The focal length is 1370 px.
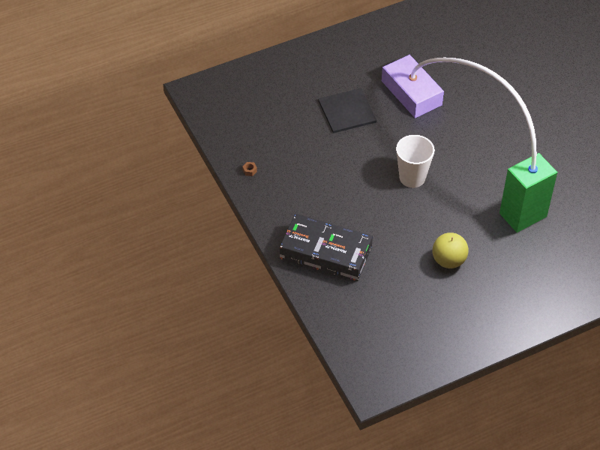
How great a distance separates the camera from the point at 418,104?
2.85m

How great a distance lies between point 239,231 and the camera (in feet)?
11.66

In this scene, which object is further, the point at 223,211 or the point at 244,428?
the point at 223,211

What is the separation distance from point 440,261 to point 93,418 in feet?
3.42

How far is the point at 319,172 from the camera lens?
2.79m

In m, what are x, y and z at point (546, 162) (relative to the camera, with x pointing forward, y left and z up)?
(2.623, -0.472, 0.120)

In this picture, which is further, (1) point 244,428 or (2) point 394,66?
(1) point 244,428

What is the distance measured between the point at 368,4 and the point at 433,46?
1093 mm

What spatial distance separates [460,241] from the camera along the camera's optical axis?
102.75 inches

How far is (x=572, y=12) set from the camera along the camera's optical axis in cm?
307.4

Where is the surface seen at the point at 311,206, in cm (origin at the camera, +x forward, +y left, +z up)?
(273.8, -2.3, 3.7)

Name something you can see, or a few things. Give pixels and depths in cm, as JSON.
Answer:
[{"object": "tile", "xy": [347, 110], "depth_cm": 288.5}, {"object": "cup", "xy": [414, 160], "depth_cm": 278.0}]

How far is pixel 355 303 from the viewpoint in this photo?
2.60m

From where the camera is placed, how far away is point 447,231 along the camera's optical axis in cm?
270.1

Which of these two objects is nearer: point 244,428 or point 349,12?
point 244,428

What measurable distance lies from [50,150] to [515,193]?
1.55m

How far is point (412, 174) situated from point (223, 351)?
2.752 ft

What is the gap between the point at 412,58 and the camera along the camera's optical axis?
292.1cm
